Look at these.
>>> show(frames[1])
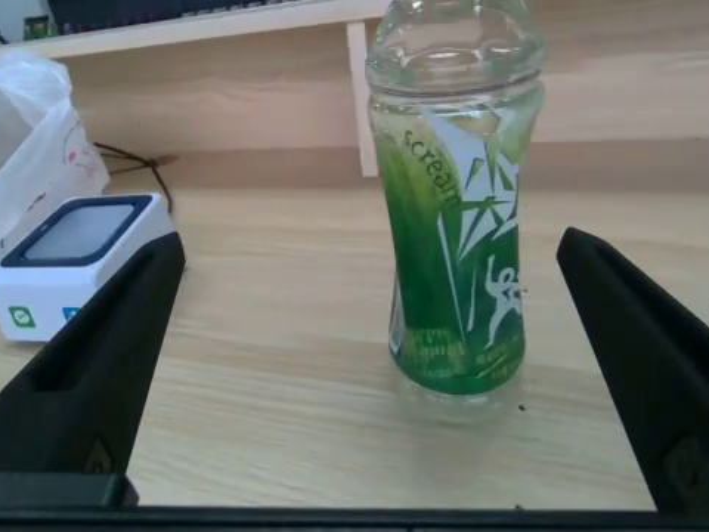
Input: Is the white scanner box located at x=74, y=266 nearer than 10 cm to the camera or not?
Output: no
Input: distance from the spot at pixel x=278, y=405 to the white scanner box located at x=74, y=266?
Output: 16.8 cm
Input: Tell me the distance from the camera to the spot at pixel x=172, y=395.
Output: 29.5 cm
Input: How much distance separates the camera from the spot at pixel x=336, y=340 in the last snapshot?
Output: 31.6 cm
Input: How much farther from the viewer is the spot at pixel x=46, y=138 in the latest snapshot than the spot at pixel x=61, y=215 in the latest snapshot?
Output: 7.1 cm
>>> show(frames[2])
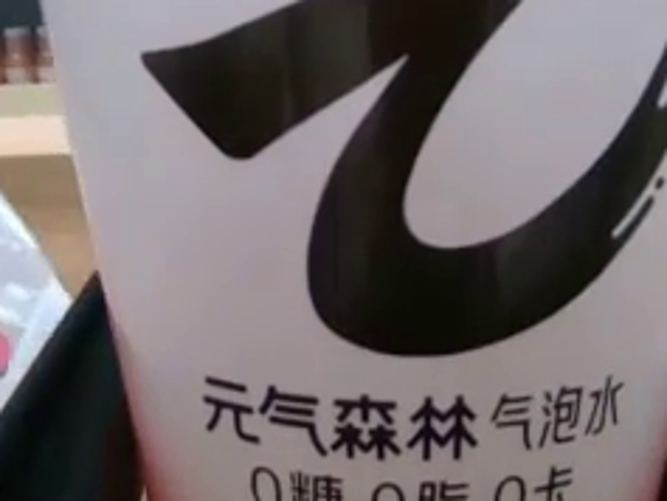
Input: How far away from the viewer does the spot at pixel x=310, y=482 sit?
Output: 8.0 cm
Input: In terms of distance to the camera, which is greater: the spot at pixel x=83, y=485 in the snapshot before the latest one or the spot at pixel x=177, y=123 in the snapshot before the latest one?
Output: the spot at pixel x=177, y=123 in the snapshot before the latest one
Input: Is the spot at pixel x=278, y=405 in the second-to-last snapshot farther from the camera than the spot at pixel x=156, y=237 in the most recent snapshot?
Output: yes
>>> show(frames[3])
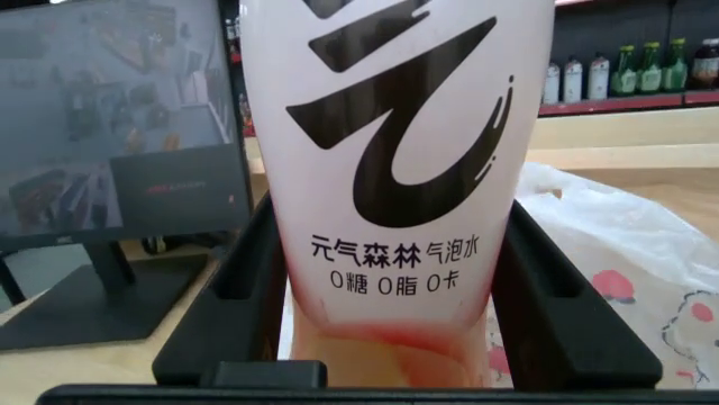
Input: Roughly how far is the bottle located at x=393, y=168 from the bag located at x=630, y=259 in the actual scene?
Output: 24.8 cm
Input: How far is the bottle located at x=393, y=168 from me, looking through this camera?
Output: 6.8 cm
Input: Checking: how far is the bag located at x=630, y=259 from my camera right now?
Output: 24.0 cm
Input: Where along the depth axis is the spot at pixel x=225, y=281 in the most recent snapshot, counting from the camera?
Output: 8.3 cm
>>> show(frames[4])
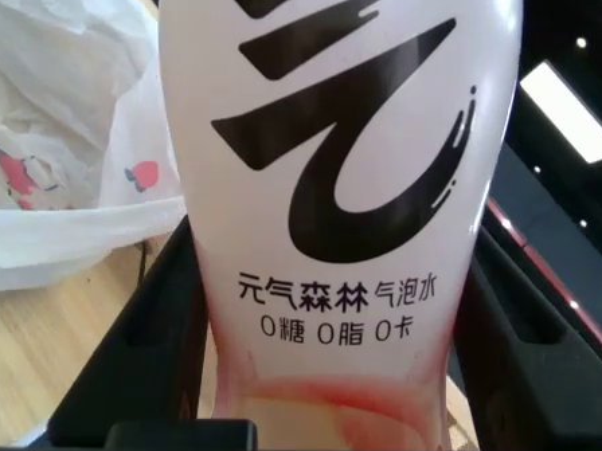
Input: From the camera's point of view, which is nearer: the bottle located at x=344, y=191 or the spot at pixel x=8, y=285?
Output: the bottle located at x=344, y=191
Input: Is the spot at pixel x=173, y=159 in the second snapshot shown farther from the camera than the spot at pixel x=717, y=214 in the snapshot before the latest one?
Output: no
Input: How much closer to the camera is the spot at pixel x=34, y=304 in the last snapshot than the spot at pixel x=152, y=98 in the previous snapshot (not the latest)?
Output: 15.1 cm
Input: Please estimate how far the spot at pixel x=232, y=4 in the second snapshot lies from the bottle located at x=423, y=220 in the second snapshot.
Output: 2.1 cm
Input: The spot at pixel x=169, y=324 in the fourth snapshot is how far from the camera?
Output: 8.1 cm
